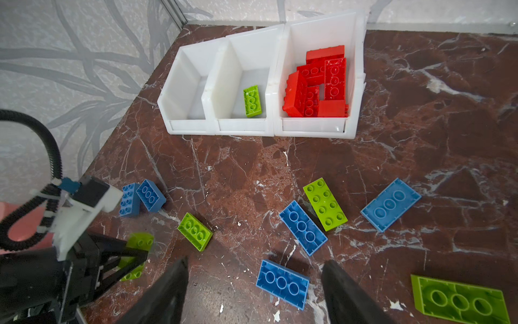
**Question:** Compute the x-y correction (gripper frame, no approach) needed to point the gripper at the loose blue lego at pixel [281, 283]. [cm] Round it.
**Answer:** To line the gripper up with the loose blue lego at pixel [281, 283] in its own frame, it should move 4 centimetres to the right and 15 centimetres down.

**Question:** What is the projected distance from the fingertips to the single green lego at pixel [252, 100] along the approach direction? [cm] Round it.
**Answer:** The single green lego at pixel [252, 100] is 32 centimetres ahead.

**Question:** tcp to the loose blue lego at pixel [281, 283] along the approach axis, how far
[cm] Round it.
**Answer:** Looks like 9 centimetres.

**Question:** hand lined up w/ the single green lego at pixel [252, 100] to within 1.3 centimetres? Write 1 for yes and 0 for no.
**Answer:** 0

